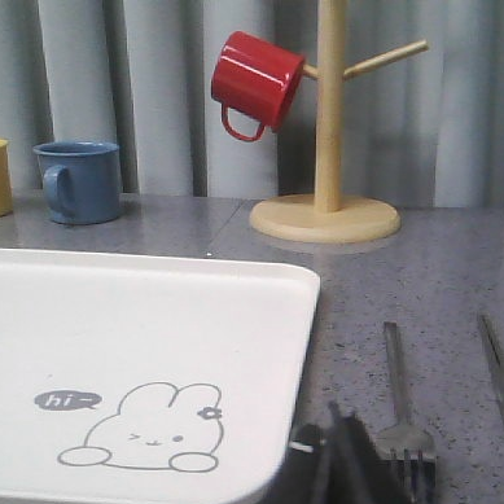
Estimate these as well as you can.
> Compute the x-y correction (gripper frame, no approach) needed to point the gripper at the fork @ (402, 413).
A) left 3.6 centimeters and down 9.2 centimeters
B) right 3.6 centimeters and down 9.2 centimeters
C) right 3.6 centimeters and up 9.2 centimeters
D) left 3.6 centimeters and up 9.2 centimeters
B
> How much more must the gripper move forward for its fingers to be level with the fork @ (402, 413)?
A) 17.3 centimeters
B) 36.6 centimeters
A
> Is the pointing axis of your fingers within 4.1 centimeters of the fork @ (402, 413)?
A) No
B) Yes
A
